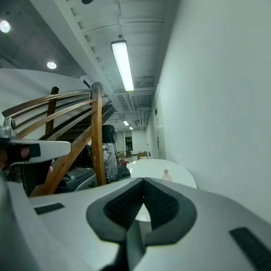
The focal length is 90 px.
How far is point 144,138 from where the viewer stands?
4296 millimetres

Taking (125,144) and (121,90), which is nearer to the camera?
(121,90)

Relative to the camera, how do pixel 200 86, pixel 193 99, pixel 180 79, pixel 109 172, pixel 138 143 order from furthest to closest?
1. pixel 138 143
2. pixel 109 172
3. pixel 180 79
4. pixel 193 99
5. pixel 200 86

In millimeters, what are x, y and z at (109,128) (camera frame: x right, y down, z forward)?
(-711, -180, 2464)

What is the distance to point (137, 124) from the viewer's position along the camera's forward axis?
3929 mm

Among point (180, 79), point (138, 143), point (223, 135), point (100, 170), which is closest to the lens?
point (223, 135)

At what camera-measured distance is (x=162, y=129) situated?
153.9 centimetres

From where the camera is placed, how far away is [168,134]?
1.18 meters

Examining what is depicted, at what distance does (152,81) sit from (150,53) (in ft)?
2.29

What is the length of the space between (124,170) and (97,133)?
151.2 centimetres

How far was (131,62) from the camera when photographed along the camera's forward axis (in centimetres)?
124.6

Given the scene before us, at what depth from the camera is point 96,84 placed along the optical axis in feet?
4.68

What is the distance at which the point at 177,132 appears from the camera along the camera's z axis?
0.87 m

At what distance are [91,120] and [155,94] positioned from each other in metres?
1.32

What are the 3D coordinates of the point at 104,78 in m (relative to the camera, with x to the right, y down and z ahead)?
(-0.584, -1.030, 1.461)

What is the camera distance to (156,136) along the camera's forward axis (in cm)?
210.0

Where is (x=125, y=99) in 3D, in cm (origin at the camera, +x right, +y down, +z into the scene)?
(-25.1, -92.2, 219.3)

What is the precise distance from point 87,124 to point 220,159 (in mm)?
1679

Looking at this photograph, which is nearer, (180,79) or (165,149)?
(180,79)

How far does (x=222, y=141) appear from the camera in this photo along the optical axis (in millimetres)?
317

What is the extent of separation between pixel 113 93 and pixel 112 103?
1.473 ft

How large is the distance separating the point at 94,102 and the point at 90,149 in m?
0.89

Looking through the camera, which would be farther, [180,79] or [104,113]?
[104,113]
